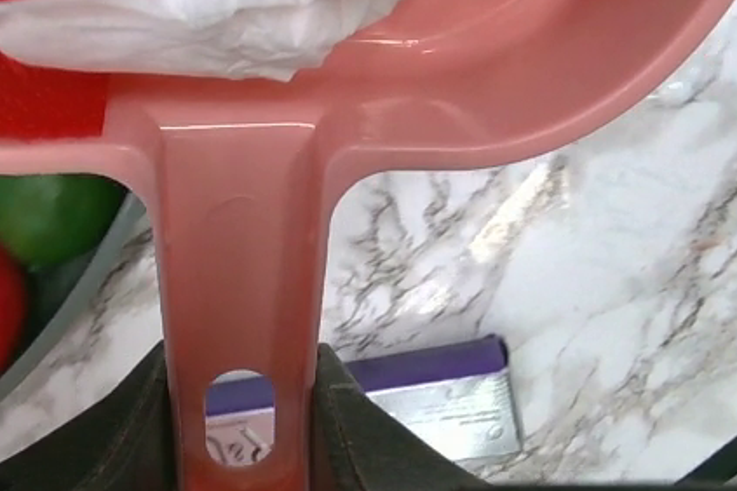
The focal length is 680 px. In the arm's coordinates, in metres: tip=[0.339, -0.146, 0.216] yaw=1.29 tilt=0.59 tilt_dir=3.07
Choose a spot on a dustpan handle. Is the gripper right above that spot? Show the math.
Dustpan handle: pixel (239, 220)
Going straight down, the gripper lands at: (322, 189)
Gap right in the picture ≈ 0.006 m (measured in the arm's xy plane; from this camera angle, the point appears left of the landing spot)
Gap up in the picture ≈ 0.039 m (measured in the arm's xy plane; from this camera angle, the point appears below the landing spot)
Picture right, in the arm's axes = (cos(yaw), sin(yaw)) = (cos(1.29), sin(1.29)) = (0.277, 0.961)
Picture up, in the arm's axes = (-sin(yaw), cos(yaw)) = (-0.961, 0.277)
Move = gap right · picture right + gap up · picture up = 0.006 · (0.277, 0.961) + 0.039 · (-0.961, 0.277) = (-0.036, 0.017) m
Goal = tip + move = (0.339, -0.146) + (-0.036, 0.017) = (0.303, -0.129) m
Length of the move = √((-0.036)² + 0.017²) = 0.040 m
Lined up (within 0.02 m)? 0.040 ≥ 0.02, so no
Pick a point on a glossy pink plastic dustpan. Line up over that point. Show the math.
Glossy pink plastic dustpan: pixel (506, 58)
Going straight down, the gripper lands at: (322, 189)
Gap right in the picture ≈ 0.048 m
Gap up in the picture ≈ 0.063 m
Picture right, in the arm's axes = (cos(yaw), sin(yaw)) = (cos(1.29), sin(1.29)) = (0.277, 0.961)
Picture up, in the arm's axes = (-sin(yaw), cos(yaw)) = (-0.961, 0.277)
Move = gap right · picture right + gap up · picture up = 0.048 · (0.277, 0.961) + 0.063 · (-0.961, 0.277) = (-0.047, 0.064) m
Goal = tip + move = (0.339, -0.146) + (-0.047, 0.064) = (0.292, -0.082) m
Length of the move = √((-0.047)² + 0.064²) = 0.079 m
Lined up before moving (within 0.02 m)? 0.079 ≥ 0.02, so no
